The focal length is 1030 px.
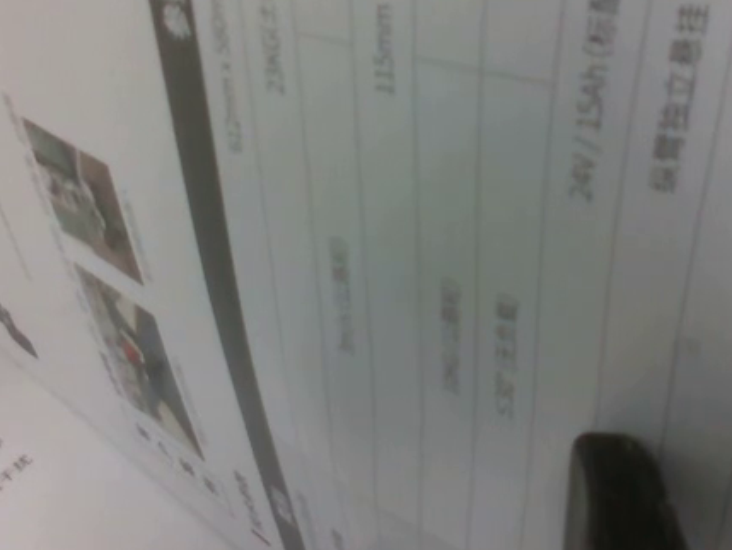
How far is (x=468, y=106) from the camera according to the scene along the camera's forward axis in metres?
0.10

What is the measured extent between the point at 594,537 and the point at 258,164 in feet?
0.22

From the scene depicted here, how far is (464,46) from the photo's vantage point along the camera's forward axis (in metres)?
0.10

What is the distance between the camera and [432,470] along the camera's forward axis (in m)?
0.14

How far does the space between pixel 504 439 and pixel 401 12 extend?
5.3cm

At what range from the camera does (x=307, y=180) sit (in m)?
0.12

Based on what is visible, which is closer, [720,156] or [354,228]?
[720,156]

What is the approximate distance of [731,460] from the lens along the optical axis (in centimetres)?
10.4

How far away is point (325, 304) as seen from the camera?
0.14 metres

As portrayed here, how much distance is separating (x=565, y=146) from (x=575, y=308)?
0.060 feet

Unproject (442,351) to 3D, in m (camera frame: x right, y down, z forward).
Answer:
(0.009, 0.009, 0.124)

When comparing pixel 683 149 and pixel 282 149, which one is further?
pixel 282 149

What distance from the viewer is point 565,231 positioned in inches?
4.04

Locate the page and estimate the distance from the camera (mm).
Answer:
[514, 168], 103 mm

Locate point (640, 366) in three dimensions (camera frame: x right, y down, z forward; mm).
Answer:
(28, 9, 105)

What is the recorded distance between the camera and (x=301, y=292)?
0.458 ft

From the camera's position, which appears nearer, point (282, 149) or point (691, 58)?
point (691, 58)

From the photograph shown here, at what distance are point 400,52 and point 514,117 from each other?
0.01 meters
